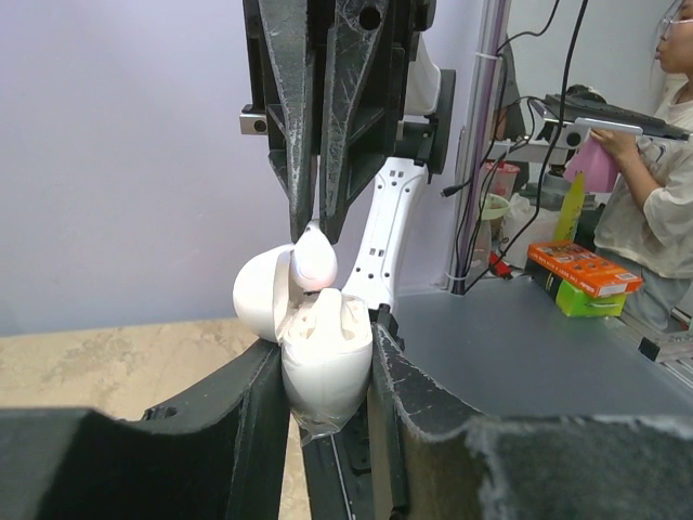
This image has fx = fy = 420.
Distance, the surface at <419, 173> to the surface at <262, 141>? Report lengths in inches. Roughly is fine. 11
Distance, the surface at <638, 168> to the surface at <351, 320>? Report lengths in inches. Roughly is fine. 44
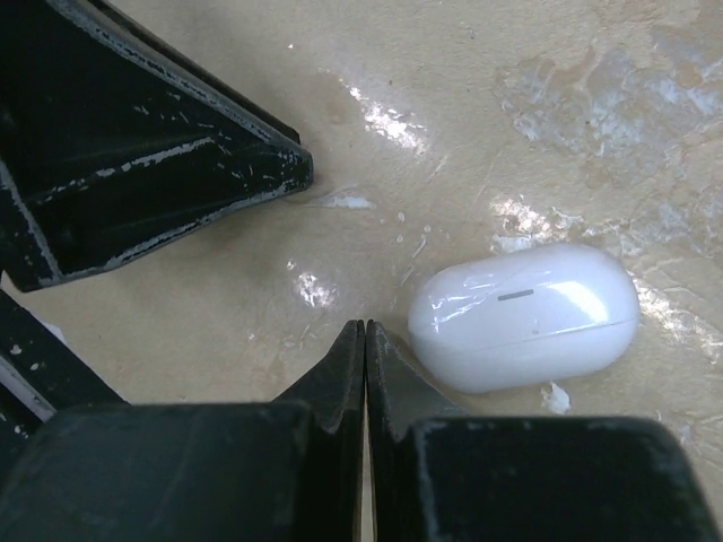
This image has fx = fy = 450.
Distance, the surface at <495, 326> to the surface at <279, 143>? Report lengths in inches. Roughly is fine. 3
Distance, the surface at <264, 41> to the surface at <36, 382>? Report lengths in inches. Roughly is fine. 7
